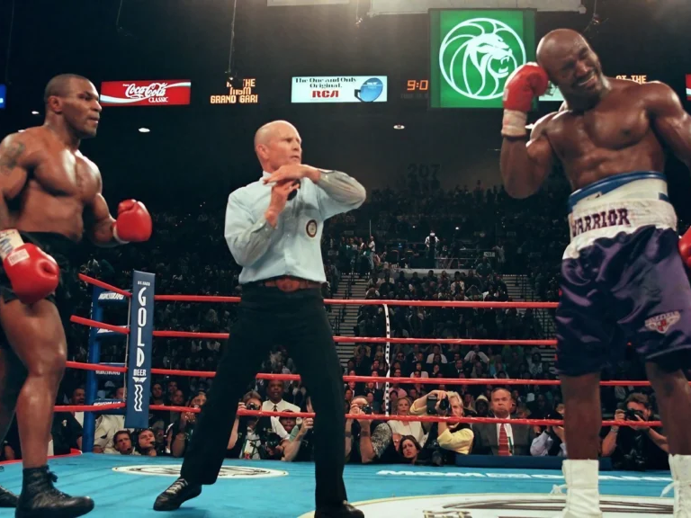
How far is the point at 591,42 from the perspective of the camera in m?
10.1

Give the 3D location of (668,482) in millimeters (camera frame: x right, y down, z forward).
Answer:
(1512, 1048, 3084)

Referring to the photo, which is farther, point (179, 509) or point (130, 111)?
point (130, 111)

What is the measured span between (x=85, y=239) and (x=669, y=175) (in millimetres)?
13037

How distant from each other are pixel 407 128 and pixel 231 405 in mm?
11311

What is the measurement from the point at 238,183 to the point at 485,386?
789 cm

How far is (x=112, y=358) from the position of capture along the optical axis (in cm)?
890

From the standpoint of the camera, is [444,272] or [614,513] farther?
[444,272]

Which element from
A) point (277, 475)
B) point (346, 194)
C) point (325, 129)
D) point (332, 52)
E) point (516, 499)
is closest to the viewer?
point (346, 194)

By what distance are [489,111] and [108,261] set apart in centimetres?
701

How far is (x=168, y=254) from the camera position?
1193 centimetres

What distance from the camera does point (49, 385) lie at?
182 cm

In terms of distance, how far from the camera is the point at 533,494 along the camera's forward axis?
8.35 ft

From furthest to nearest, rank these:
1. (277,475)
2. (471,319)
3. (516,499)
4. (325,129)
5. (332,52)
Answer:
(325,129) → (332,52) → (471,319) → (277,475) → (516,499)

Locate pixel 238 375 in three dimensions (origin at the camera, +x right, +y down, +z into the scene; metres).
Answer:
(-0.34, 0.37, 2.09)

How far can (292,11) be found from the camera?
10730mm

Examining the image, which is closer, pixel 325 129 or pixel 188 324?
pixel 188 324

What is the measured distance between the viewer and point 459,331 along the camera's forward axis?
30.1 ft

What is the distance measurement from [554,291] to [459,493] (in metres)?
7.74

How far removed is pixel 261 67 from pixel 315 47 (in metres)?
0.99

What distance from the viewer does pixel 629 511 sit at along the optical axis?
7.08 ft

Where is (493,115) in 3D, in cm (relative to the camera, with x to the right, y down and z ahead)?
(260, -252, 1151)

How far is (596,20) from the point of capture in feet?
25.3
